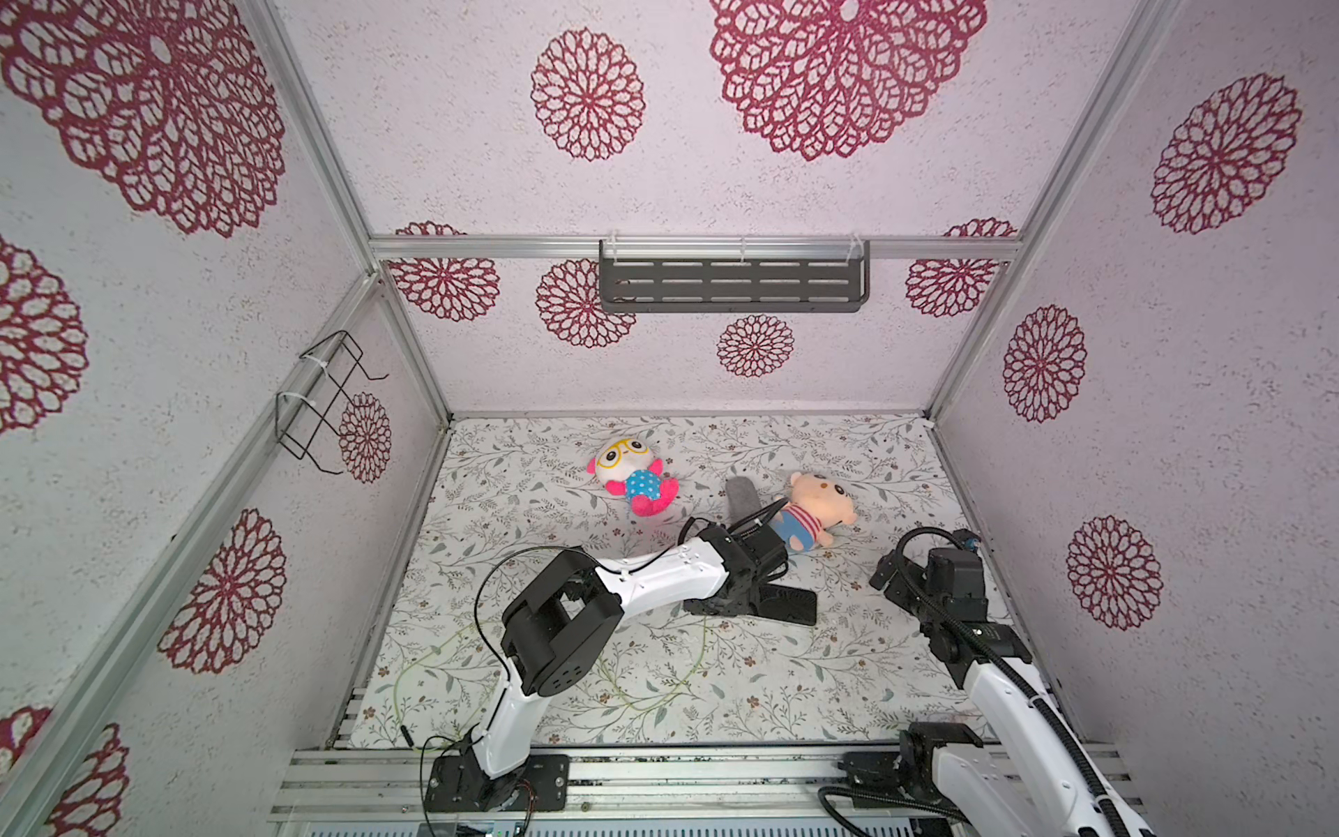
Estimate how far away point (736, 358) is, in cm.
117.6
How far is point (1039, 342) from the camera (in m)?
0.944
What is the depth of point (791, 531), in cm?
96.5
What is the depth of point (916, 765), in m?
0.677
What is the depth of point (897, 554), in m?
0.778
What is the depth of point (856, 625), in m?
0.912
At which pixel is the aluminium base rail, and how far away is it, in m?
(650, 787), 0.766 m
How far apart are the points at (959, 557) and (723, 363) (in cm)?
68.1
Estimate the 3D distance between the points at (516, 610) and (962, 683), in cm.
50.0
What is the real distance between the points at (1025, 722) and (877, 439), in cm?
77.5
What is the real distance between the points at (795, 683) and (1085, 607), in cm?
49.0
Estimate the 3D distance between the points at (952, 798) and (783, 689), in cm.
27.3
